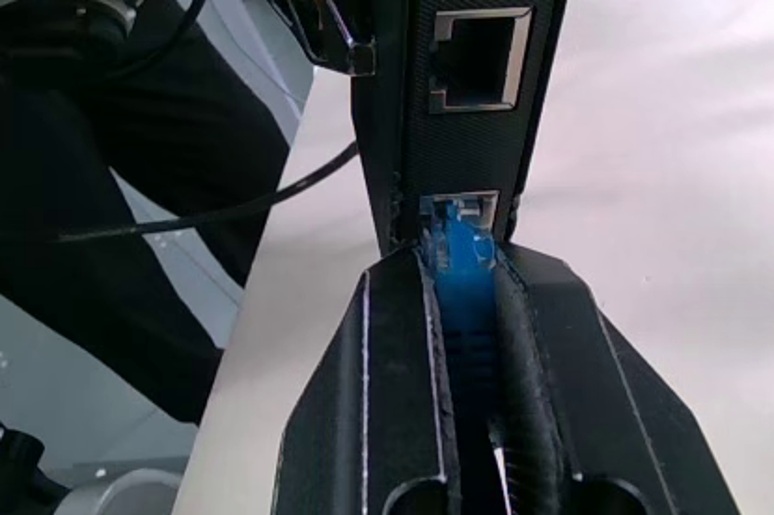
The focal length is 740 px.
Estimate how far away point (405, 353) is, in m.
0.069
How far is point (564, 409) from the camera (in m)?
0.062
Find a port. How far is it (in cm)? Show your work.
Position in the image: (478, 56)
Endpoints: (480, 10), (480, 111)
Apparent size = 111 - 10 = 101 px
True size ~ 1.2 cm
Distance = focal length * true size / apparent size = 740 * 1.2 / 101 = 8.8 cm
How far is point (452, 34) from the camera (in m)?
0.080
